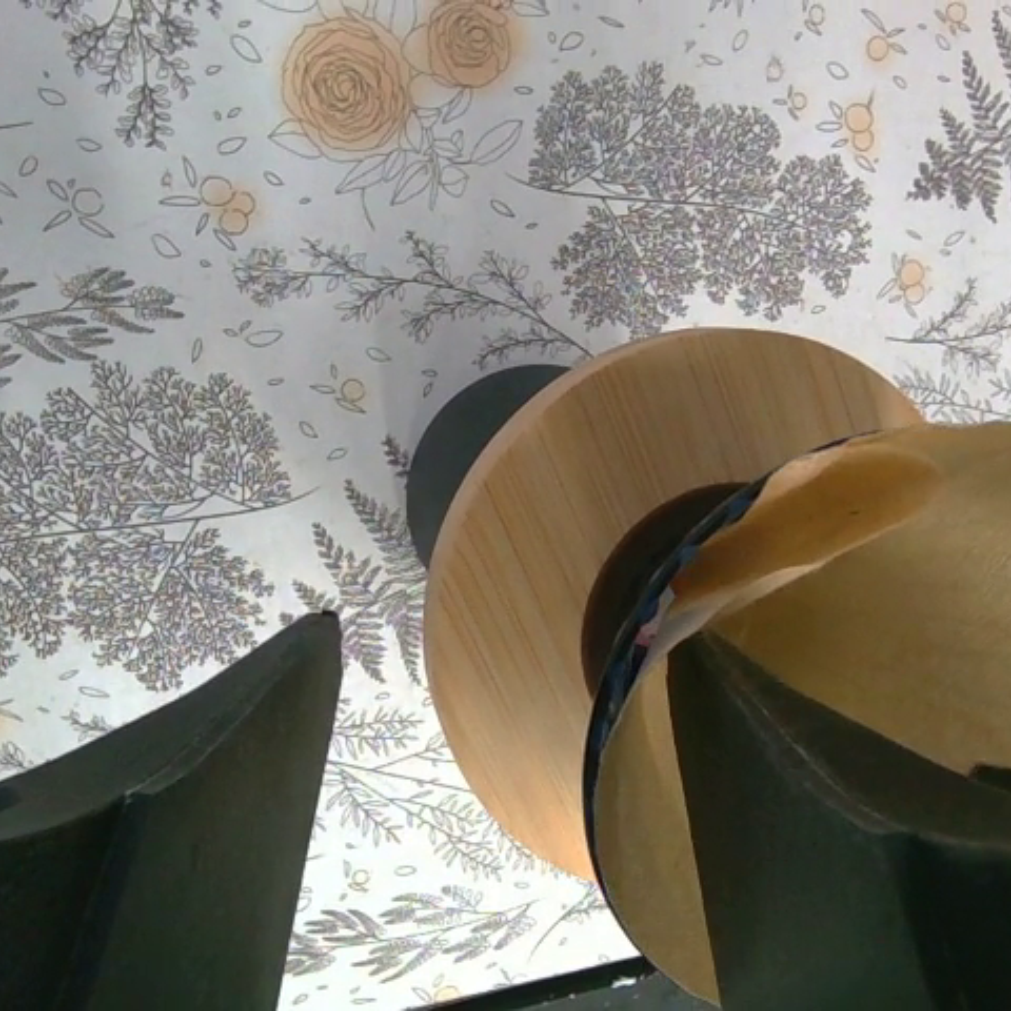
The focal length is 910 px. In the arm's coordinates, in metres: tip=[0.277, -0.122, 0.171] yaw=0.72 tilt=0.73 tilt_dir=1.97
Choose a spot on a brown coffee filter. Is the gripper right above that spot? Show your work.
Brown coffee filter: pixel (982, 609)
Going straight down, the gripper lands at: (477, 596)
Error right in the image ≈ 0.068 m
Error up in the image ≈ 0.007 m
Image right, in the arm's axes = (cos(yaw), sin(yaw)) = (cos(0.72), sin(0.72)) = (0.752, 0.659)
Image up, in the arm's axes = (-sin(yaw), cos(yaw)) = (-0.659, 0.752)
Move = error right × image right + error up × image up = 0.068 × (0.752, 0.659) + 0.007 × (-0.659, 0.752) = (0.047, 0.050) m
Target = tip + move = (0.277, -0.122) + (0.047, 0.050) = (0.324, -0.072) m
Length of the move = √(0.047² + 0.050²) = 0.069 m
Lined up (within 0.02 m)? 0.069 ≥ 0.02, so no
